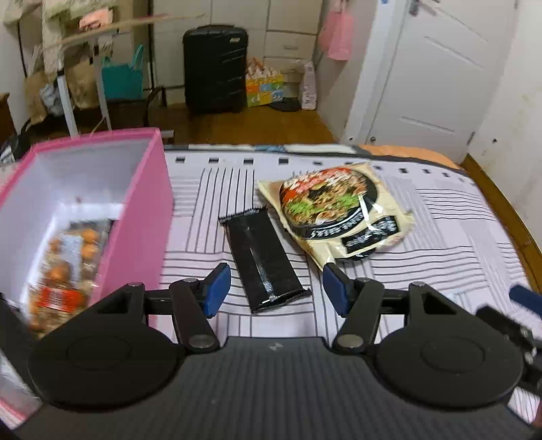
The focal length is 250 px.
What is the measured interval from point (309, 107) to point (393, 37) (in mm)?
800

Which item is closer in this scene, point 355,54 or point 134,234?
point 134,234

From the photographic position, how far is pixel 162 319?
20.1 cm

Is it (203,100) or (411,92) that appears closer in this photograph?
(411,92)

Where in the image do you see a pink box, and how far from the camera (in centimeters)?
(142,217), 19.5 centimeters

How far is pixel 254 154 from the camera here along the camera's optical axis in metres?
0.404

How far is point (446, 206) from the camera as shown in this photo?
0.351 meters

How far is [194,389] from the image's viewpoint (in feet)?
0.139

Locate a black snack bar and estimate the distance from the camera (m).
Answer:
(263, 259), 0.245 m

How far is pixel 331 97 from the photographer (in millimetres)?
1336

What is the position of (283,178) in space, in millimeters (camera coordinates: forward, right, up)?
(364, 14, 44)

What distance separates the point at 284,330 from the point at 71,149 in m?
0.315

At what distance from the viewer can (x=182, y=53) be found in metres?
1.236

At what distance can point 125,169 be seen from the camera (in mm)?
266

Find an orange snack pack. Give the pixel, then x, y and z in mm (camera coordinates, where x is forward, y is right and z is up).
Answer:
(64,267), at (160, -182, -52)

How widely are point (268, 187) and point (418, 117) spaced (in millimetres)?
1256

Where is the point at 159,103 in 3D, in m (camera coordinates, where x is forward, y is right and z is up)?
(1.416, -0.740, 0.683)

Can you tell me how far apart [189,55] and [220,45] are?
0.546 ft

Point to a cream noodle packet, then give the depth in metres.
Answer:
[339, 213], 0.264 metres

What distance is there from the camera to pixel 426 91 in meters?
1.043

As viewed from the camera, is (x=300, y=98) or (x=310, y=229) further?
(x=300, y=98)
